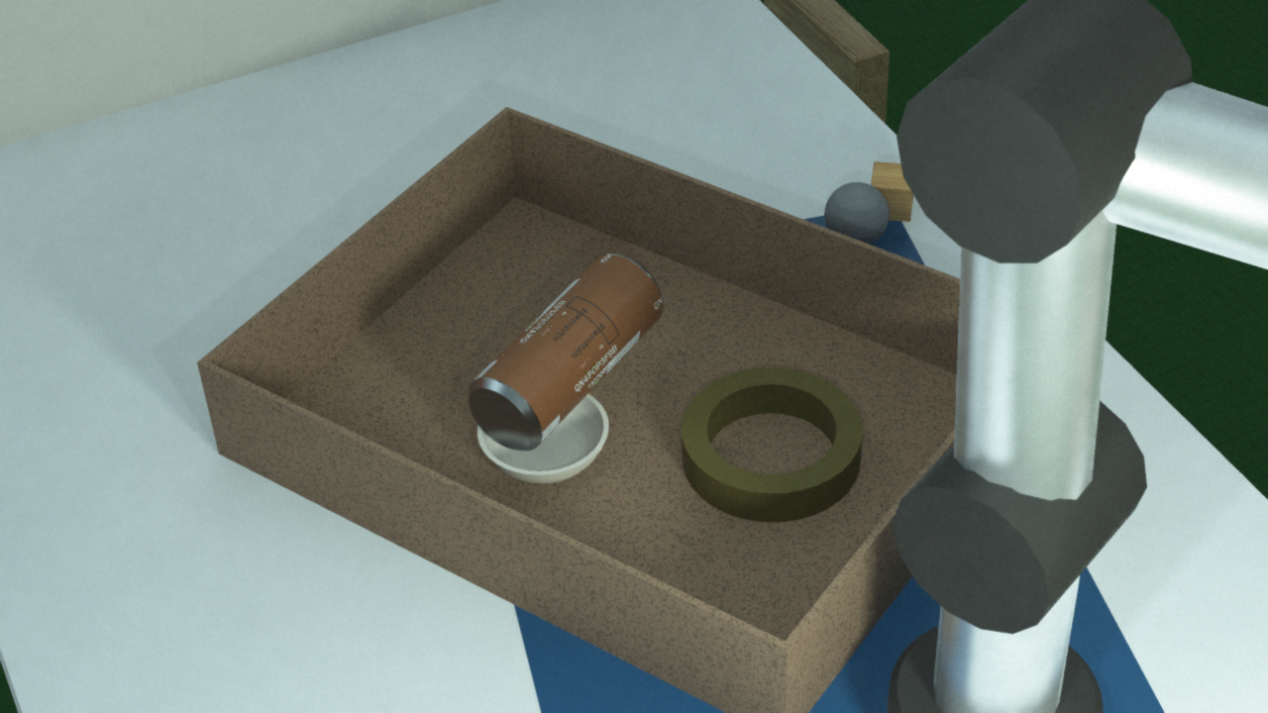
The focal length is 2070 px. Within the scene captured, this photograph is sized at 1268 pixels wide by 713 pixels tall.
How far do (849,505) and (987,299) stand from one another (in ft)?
1.183

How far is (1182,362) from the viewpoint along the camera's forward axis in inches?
100.05

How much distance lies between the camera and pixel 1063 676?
1.060m

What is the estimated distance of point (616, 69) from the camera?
154.4 cm

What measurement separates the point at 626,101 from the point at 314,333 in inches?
13.59

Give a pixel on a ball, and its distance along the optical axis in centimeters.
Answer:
(857, 212), 134.8 centimeters

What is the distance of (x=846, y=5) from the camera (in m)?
3.163

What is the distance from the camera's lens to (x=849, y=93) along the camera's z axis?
151.1cm

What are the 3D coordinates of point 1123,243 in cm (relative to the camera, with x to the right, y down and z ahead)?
(64.3, -14.9, 271.7)

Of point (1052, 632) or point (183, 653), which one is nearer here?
point (1052, 632)

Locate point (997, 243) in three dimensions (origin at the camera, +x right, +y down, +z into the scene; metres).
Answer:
(0.143, -0.045, 0.815)

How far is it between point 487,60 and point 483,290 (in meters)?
0.273

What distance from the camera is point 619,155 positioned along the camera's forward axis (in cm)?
134.0

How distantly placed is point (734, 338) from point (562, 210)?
172 millimetres

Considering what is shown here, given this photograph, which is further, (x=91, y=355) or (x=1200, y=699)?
(x=91, y=355)

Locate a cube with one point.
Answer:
[894, 189]

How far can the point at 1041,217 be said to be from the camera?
0.792m

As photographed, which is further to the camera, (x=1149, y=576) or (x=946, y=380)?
(x=946, y=380)

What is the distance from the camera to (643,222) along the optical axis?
136.4 cm
